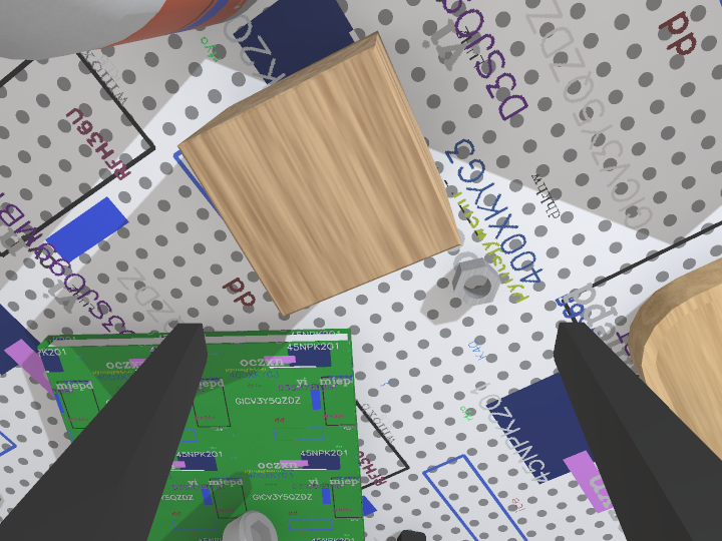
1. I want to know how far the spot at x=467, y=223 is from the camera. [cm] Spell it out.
Twenty-two centimetres.
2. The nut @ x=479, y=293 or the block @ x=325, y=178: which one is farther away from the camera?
The nut.
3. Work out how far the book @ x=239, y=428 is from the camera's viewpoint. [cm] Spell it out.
Twenty-six centimetres.
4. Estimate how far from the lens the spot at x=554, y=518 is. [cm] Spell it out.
Twenty-nine centimetres.
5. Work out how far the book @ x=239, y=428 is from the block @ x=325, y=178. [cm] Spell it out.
Fifteen centimetres.
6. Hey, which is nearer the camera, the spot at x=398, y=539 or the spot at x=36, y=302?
The spot at x=36, y=302.
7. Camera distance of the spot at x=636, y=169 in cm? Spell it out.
Twenty-one centimetres.
